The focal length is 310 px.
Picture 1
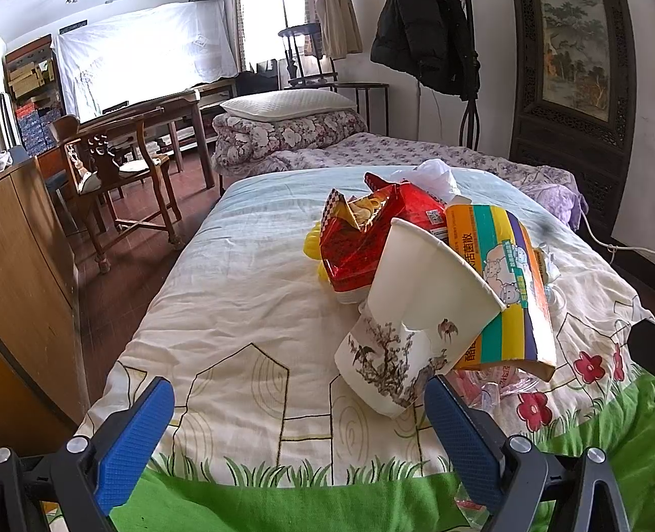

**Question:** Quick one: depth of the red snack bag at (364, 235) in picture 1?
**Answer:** approx. 7.2in

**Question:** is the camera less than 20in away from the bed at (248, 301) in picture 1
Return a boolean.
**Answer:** true

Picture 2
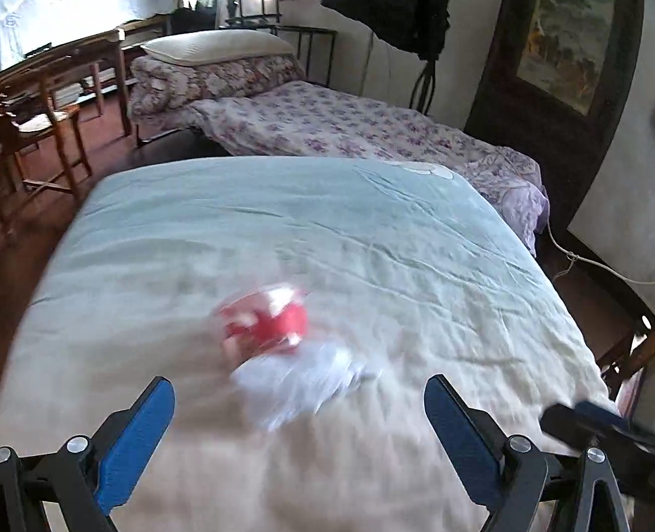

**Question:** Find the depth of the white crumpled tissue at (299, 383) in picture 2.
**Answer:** approx. 5.3in

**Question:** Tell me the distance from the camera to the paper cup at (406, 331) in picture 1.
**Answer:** approx. 5.4in

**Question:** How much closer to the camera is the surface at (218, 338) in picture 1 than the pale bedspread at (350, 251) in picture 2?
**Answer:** 1.8in

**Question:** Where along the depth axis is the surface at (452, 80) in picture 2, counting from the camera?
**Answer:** approx. 46.3in

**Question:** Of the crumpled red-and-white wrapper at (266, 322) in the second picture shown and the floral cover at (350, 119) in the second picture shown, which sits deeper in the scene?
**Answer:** the floral cover

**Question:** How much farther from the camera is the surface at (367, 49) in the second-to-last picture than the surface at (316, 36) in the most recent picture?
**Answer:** 9.9in

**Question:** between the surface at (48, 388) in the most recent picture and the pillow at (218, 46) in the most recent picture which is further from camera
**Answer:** the pillow at (218, 46) in the most recent picture

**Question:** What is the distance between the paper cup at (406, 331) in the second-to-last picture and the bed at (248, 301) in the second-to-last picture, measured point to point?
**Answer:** approx. 5.3in

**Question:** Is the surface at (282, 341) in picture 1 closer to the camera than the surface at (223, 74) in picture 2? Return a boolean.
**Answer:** true

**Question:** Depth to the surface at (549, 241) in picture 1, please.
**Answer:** approx. 11.6in

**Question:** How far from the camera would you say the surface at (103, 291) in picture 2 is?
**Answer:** approx. 7.1in

